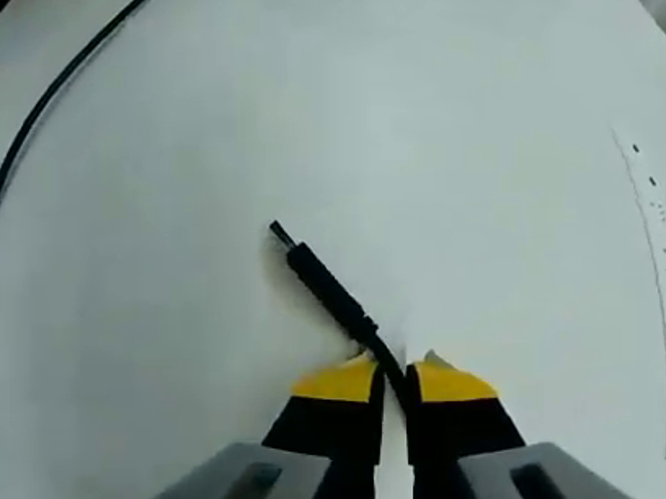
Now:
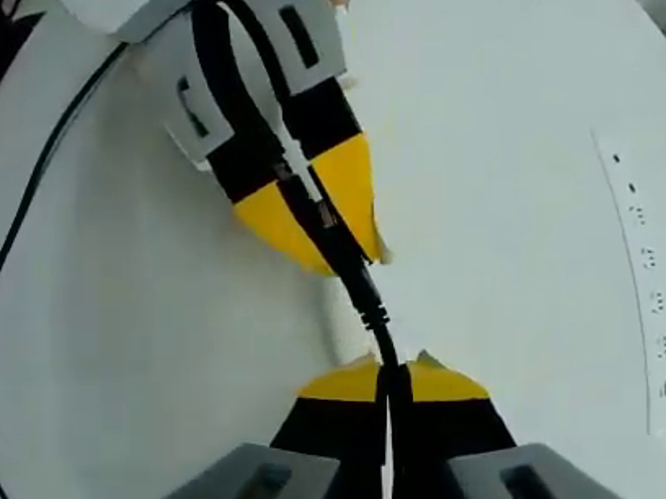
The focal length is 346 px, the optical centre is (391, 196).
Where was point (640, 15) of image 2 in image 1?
[650, 24]
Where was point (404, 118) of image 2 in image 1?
[409, 89]
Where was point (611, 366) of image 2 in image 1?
[635, 376]
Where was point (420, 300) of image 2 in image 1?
[422, 290]
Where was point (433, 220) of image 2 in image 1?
[440, 199]
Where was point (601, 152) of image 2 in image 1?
[620, 141]
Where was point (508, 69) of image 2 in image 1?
[521, 54]
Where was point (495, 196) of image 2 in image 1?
[510, 178]
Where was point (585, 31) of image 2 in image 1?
[598, 30]
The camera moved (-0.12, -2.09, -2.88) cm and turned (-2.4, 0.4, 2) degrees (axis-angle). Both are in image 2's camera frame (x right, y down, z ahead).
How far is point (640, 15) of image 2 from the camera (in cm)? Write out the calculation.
Same point in image 1: (650, 24)
Lens distortion: too large to triangulate
Depth by eye ≈ 64.6 cm
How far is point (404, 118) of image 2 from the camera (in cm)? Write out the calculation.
Same point in image 1: (409, 89)
Lens distortion: small
With the camera's turn undone = (409, 89) rotated by (2.4, -0.4, -2) degrees = (403, 72)
Shift in y = 72 - 118 = -46 px
Pixels from centre = 72 - 196 = -124 px
Depth = (focal length * move down - pixels from centre * move ahead) / shift = (346 * (-2.09) - (-124) * (-2.88)) / (-46) = (-723.14 - 357.12) / (-46) = -1080.26 / (-46) = 23.5 cm
